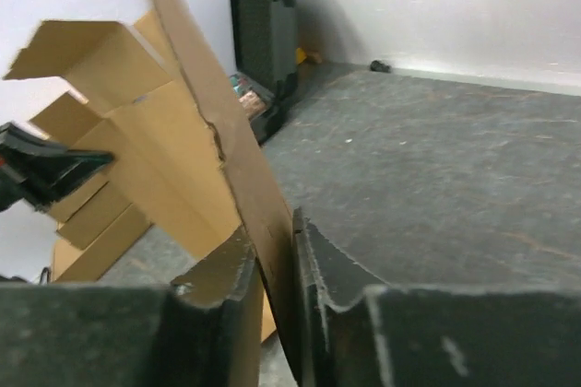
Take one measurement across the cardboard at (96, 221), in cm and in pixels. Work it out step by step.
Physical size ~ 6.2 cm
Opposite edges: (83, 206), (104, 230)
Size in the image = sqrt((104 - 83)**2 + (230 - 206)**2) = 32 px
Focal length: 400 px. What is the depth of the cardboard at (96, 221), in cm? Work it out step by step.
Depth = focal length * physical size / size in the image = 400 * 6.2 / 32 = 77.5 cm
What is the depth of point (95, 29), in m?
0.357
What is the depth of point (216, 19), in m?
0.994
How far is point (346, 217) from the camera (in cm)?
50.1
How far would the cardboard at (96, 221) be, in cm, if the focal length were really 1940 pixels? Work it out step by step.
Depth = focal length * physical size / size in the image = 1940 * 6.2 / 32 = 375.9 cm
